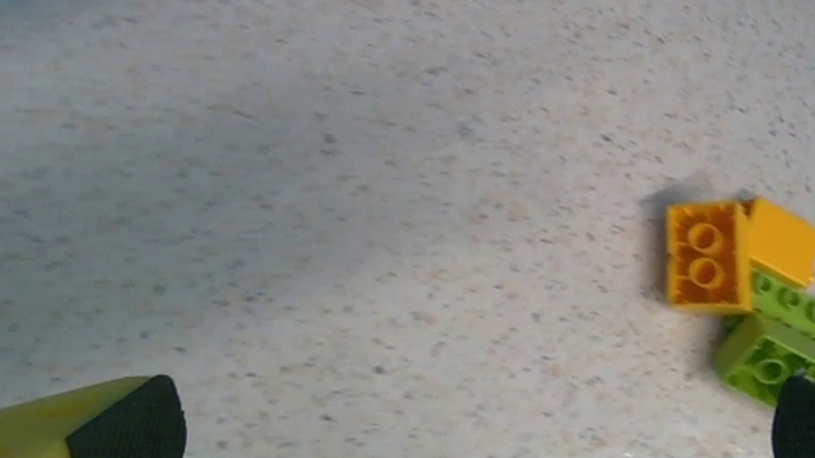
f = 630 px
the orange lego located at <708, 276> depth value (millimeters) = 286
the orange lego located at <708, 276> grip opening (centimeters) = 3
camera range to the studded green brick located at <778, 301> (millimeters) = 300
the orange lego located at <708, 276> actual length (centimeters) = 5
